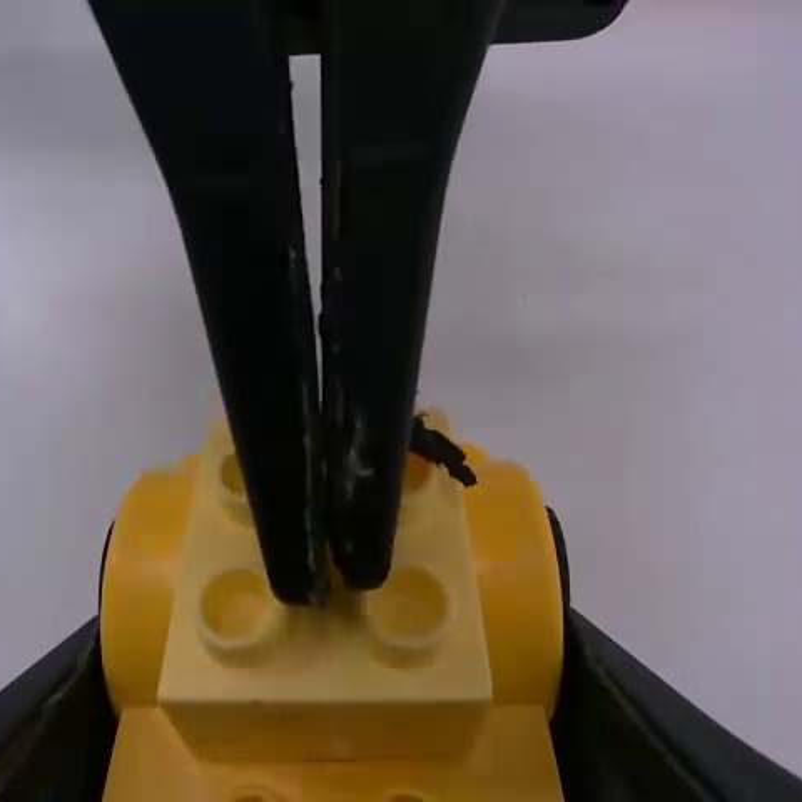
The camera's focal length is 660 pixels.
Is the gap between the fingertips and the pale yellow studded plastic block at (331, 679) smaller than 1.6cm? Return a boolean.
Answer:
False
